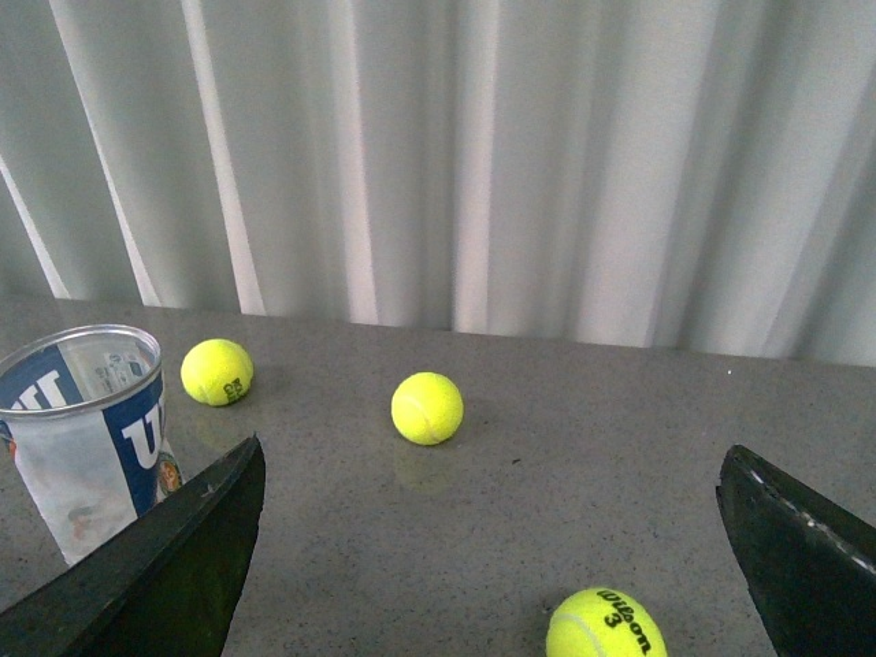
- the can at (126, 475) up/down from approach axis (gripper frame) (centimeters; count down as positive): 12.7
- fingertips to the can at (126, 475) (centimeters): 24.2
